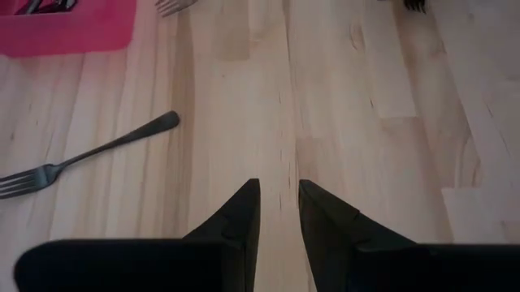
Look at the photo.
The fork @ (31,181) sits 307 millimeters from the gripper's fingertips.
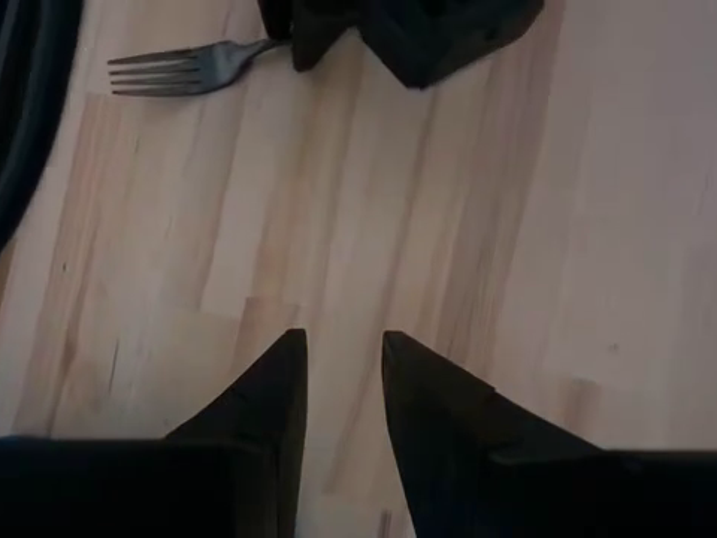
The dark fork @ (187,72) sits 205 millimeters from the gripper's fingertips.
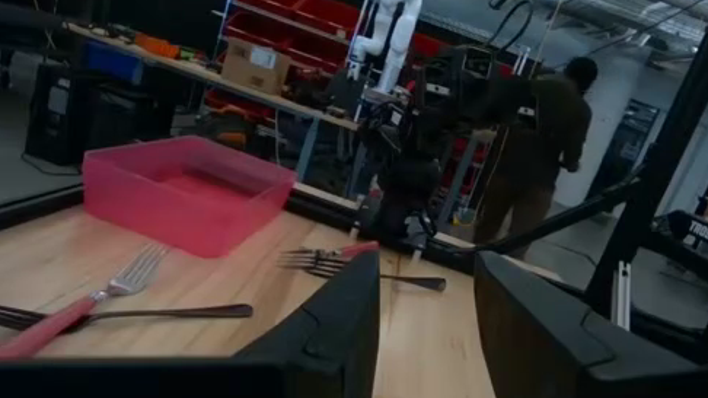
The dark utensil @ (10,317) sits 375 millimeters from the gripper's fingertips.
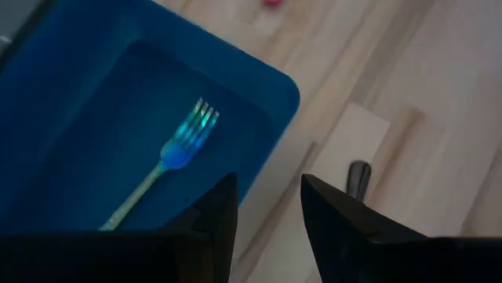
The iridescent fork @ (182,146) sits 130 millimeters from the gripper's fingertips.
